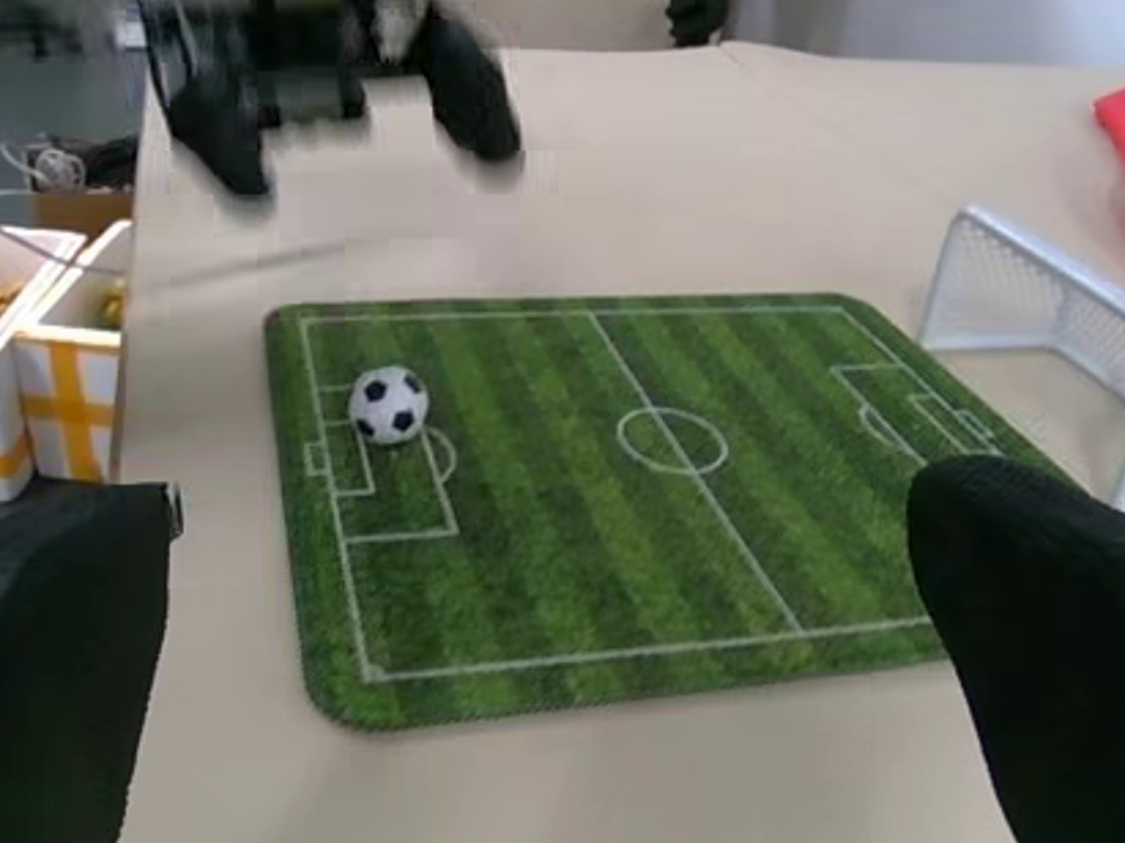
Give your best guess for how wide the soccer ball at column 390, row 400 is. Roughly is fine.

22 mm.

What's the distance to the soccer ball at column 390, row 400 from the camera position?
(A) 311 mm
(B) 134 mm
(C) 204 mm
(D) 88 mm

A

